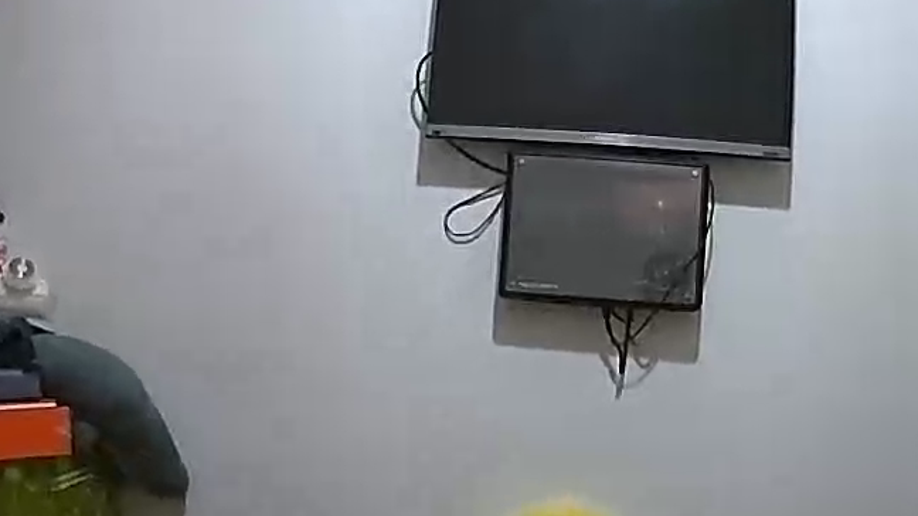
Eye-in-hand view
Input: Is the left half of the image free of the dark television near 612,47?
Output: yes
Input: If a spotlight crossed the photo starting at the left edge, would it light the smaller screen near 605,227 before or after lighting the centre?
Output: after
